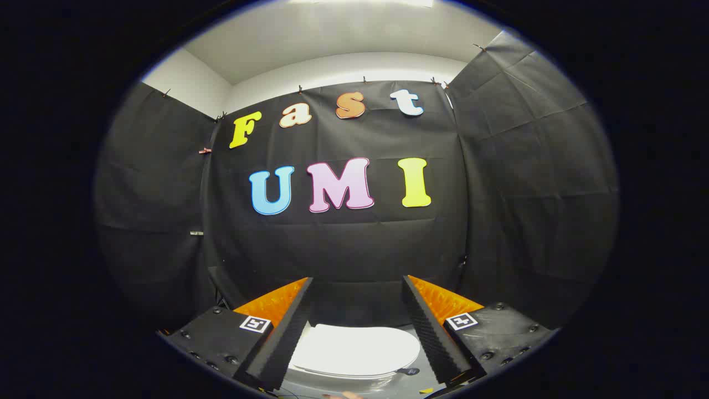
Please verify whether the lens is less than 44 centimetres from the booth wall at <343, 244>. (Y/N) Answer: N
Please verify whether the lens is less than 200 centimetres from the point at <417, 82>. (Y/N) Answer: Y
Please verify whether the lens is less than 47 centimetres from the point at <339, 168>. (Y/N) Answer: N
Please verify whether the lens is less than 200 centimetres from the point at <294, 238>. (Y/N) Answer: Y
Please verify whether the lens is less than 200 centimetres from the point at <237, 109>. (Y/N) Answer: Y
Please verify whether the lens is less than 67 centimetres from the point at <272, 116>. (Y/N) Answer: N
